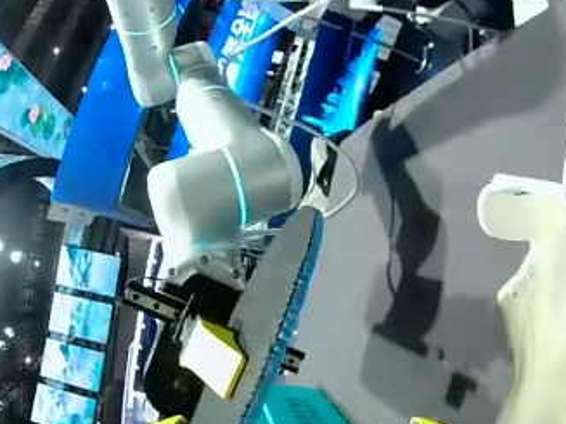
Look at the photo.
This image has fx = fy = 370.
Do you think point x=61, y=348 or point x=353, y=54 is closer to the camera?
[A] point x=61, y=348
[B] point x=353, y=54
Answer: B
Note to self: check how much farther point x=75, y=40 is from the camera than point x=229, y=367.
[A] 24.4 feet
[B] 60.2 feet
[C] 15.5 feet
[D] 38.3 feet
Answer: C
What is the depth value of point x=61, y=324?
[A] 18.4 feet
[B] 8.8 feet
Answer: A
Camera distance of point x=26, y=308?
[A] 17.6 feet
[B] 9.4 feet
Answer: A
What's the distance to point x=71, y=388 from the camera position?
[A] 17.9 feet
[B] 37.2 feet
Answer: A
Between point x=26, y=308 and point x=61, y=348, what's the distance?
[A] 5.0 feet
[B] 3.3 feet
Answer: B
